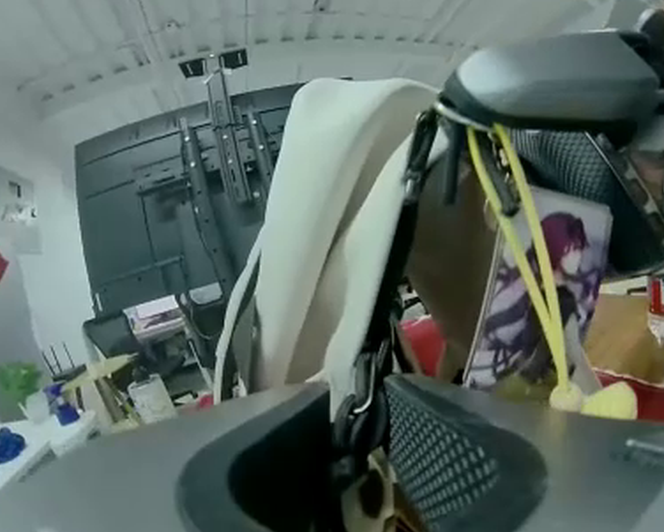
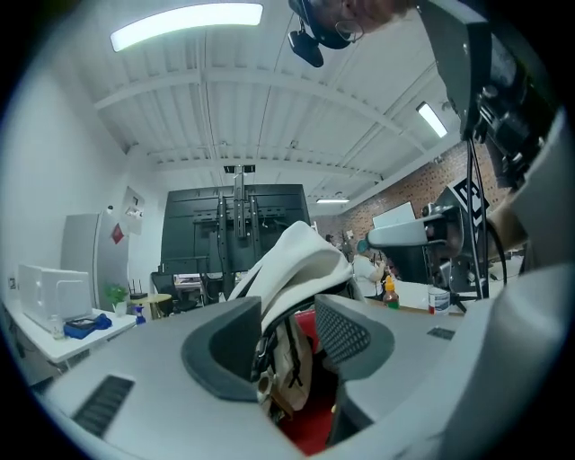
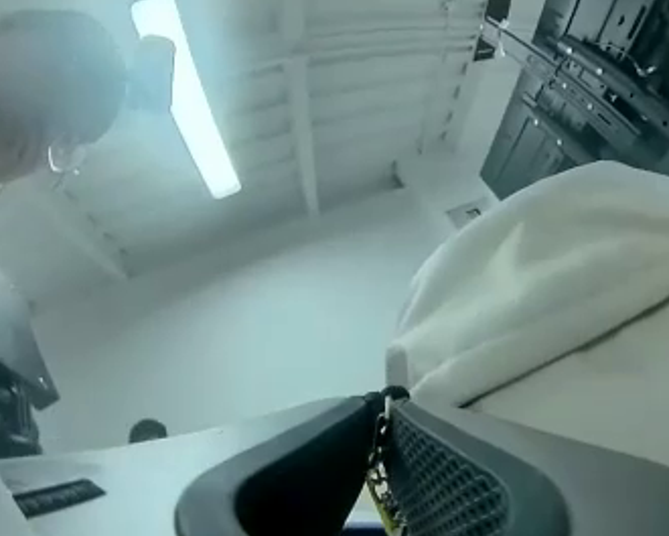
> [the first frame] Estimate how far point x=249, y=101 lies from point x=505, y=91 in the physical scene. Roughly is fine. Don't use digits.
One hundred twenty-one centimetres.
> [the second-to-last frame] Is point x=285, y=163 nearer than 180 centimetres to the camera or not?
No.
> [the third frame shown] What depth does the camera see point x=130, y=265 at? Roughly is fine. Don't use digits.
Two hundred eighty-three centimetres.
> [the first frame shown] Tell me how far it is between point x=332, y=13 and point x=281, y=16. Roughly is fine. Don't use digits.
Fifty-one centimetres.
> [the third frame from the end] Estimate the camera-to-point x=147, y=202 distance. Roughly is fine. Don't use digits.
Ninety-one centimetres.
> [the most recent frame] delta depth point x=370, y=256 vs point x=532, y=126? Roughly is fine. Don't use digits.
One hundred eighty-one centimetres.
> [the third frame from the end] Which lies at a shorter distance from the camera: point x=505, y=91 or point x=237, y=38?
Point x=505, y=91.
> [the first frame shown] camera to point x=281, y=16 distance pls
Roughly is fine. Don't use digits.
One hundred eighty-eight centimetres.
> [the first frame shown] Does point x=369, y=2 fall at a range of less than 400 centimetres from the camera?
Yes.
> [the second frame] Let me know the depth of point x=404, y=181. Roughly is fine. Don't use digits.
Three hundred thirty centimetres.
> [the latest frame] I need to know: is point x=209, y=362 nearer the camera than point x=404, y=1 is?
No.
